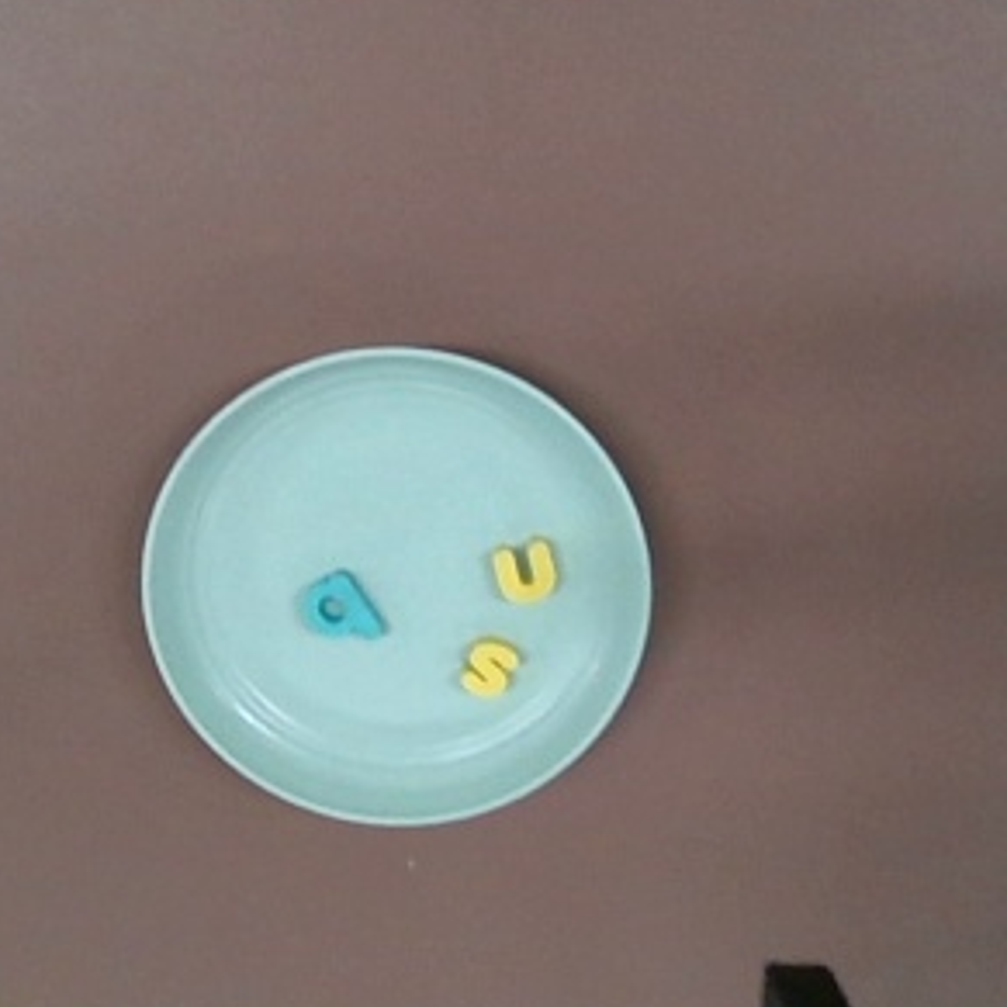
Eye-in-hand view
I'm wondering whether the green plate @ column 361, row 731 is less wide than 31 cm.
yep
